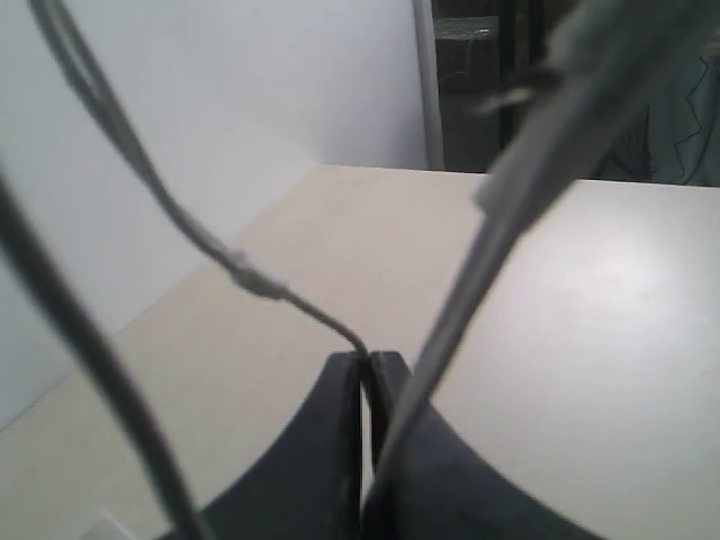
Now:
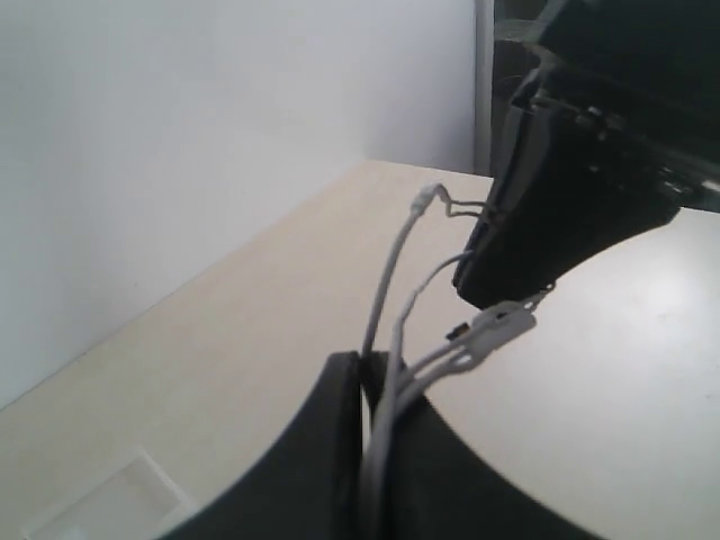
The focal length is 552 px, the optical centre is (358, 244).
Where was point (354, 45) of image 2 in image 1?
[296, 48]
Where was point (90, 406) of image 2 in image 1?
[41, 466]
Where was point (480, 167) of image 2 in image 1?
[435, 163]
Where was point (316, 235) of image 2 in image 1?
[277, 249]
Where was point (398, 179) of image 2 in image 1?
[356, 183]
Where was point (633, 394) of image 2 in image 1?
[628, 380]
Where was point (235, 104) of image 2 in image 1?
[175, 117]
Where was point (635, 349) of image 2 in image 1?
[621, 333]
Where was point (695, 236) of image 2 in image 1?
[661, 212]
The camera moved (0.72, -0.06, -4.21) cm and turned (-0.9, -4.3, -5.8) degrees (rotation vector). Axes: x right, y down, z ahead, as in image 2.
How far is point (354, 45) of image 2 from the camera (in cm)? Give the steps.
Same point in image 1: (296, 48)
Lens distortion: small
Without the rotation = (296, 48) rotated by (0.9, 4.3, 5.8) degrees = (358, 36)
Parallax in y = 36 - 45 = -9 px, too small to triangulate
Estimated depth ≈ 99.4 cm
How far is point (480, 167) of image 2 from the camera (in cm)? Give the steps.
Same point in image 1: (435, 163)
Lens distortion: small
Without the rotation = (435, 163) rotated by (0.9, 4.3, 5.8) degrees = (486, 163)
Parallax in x = 486 - 480 = 6 px, too small to triangulate
Estimated depth ≈ 163.5 cm
